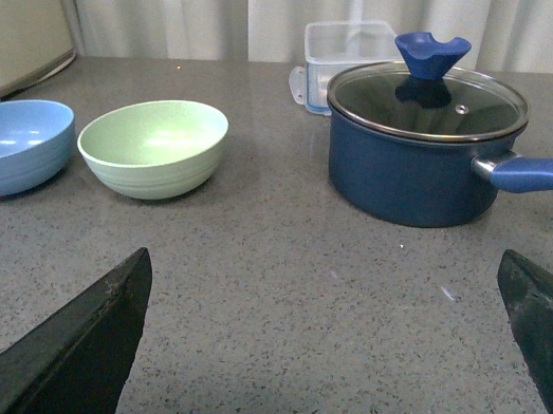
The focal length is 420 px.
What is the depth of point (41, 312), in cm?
27.8
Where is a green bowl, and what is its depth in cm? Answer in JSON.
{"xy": [153, 146], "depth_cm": 44.2}
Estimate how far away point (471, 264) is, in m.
0.315
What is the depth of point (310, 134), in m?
0.502
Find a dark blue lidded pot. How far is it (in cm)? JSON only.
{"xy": [425, 154], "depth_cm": 30.9}
